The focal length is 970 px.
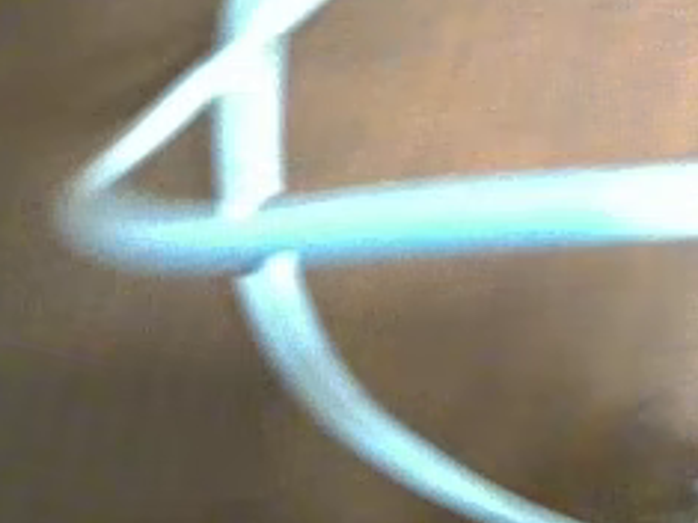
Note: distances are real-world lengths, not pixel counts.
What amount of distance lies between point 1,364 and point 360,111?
57 millimetres

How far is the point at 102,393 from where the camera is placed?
121mm

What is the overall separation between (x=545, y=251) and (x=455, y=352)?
17 mm

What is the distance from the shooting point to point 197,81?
0.13 metres

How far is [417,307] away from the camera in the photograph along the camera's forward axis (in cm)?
12.1

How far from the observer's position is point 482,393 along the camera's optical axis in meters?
0.12

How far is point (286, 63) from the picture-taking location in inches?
5.10

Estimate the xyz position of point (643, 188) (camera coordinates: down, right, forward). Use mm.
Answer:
(-9, 36, 122)

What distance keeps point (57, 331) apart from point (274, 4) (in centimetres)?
5.2

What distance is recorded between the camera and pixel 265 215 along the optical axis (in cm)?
12.5

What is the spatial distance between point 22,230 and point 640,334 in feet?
0.26

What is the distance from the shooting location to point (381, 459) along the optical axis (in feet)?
0.38

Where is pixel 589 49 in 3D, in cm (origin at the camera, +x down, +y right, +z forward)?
(-2.7, 3.1, 12.7)

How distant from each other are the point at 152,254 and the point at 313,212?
22 millimetres

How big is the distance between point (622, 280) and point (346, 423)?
38mm

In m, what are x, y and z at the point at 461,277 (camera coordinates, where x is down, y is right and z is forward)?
(0.002, 0.014, 0.121)

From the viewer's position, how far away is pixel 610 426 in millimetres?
116

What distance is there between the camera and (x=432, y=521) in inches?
4.53
